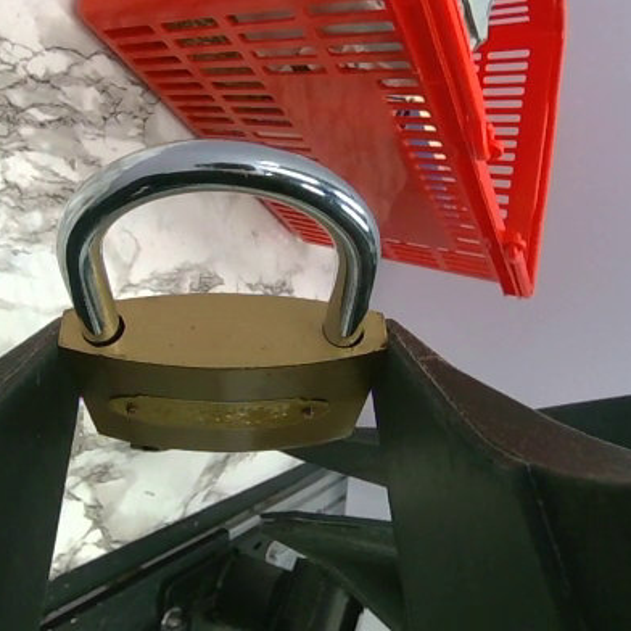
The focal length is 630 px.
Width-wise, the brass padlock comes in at six centimetres.
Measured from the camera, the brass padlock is twelve centimetres away.
